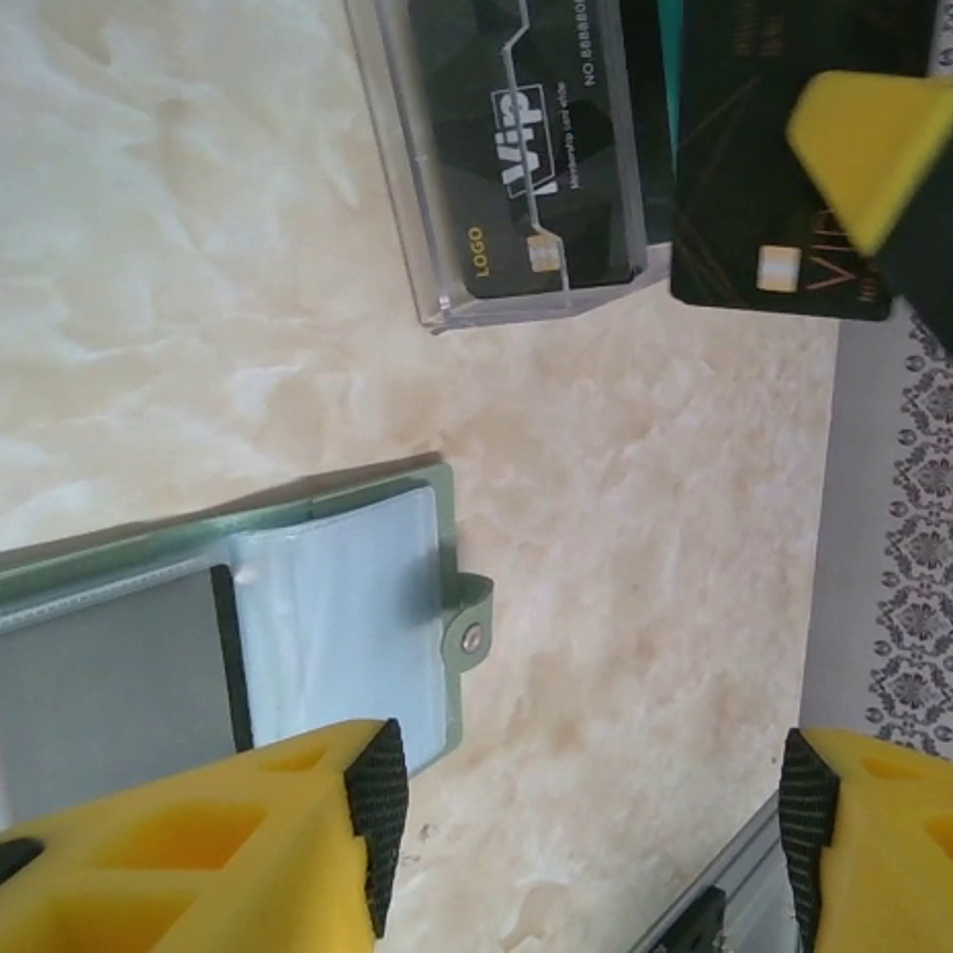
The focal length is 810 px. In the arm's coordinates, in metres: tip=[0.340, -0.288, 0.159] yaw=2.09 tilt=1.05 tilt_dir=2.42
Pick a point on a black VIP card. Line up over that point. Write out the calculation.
Black VIP card: pixel (534, 140)
Where the gripper would land: (28, 571)
Error right in the image ≈ 0.131 m
Error up in the image ≈ 0.105 m
Image right, in the arm's axes = (cos(yaw), sin(yaw)) = (cos(2.09), sin(2.09)) = (-0.496, 0.868)
Image up, in the arm's axes = (-sin(yaw), cos(yaw)) = (-0.868, -0.496)
Move = error right × image right + error up × image up = 0.131 × (-0.496, 0.868) + 0.105 × (-0.868, -0.496) = (-0.156, 0.062) m
New position = tip + move = (0.340, -0.288) + (-0.156, 0.062) = (0.184, -0.226) m
Length of the move = √((-0.156)² + 0.062²) = 0.168 m
Already lined up (within 0.02 m)? 0.168 ≥ 0.02, so no
